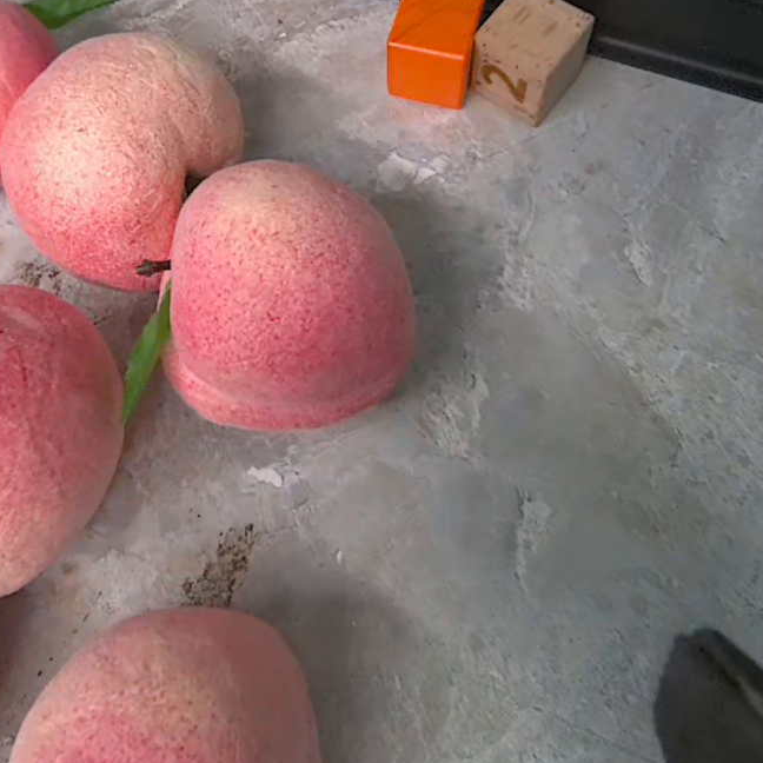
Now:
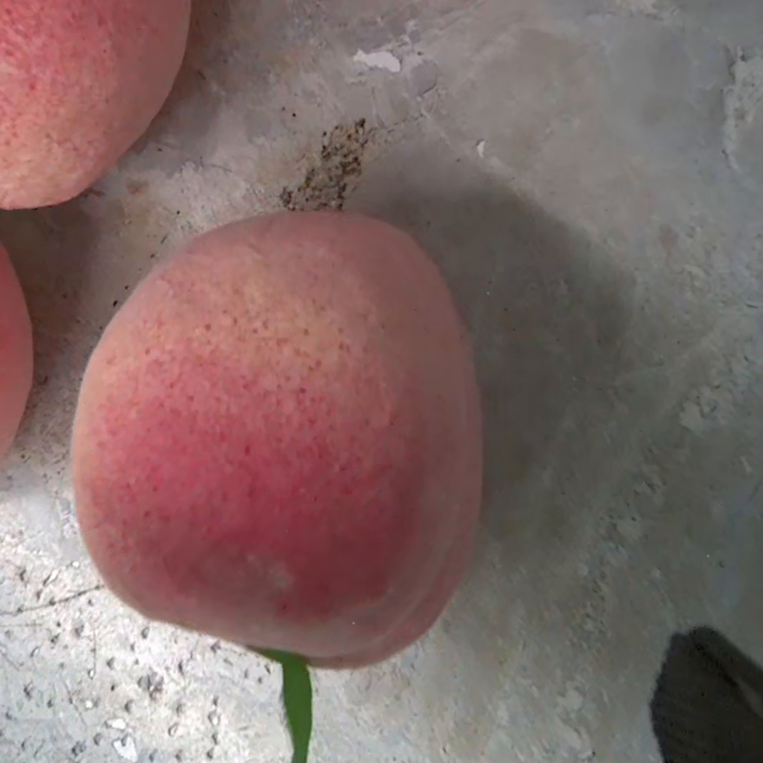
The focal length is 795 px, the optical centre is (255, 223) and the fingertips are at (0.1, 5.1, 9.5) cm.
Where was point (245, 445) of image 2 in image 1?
out of view
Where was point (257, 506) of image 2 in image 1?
out of view
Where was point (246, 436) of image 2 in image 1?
out of view
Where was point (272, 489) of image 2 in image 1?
out of view
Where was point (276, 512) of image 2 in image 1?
out of view
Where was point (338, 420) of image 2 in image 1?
out of view
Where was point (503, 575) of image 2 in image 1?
out of view
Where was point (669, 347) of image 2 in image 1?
[477, 742]
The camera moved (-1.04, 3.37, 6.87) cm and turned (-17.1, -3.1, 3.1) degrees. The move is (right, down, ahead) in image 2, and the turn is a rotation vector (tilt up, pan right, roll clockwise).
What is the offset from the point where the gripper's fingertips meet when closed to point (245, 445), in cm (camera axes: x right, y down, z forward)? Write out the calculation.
In image 1: out of view, so can't triangulate
Depth ≈ 11.9 cm
Right of the camera ≈ -0.2 cm
Down from the camera ≈ 3.1 cm
From the fingertips = (right, down, depth) - fingertips = (-0.2, 3.1, 11.9) - (0.1, 5.1, 9.5) = (-0.3, -2.0, 2.4) cm
Is that point where the fingertips would close? no
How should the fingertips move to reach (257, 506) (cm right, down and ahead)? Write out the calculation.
In image 1: out of view, so can't triangulate
Depth ≈ 11.8 cm
Right of the camera ≈ 0.0 cm
Down from the camera ≈ 3.9 cm
From the fingertips = (right, down, depth) - fingertips = (0.0, 3.9, 11.8) - (0.1, 5.1, 9.5) = (-0.1, -1.2, 2.3) cm
Is that point where the fingertips would close? no
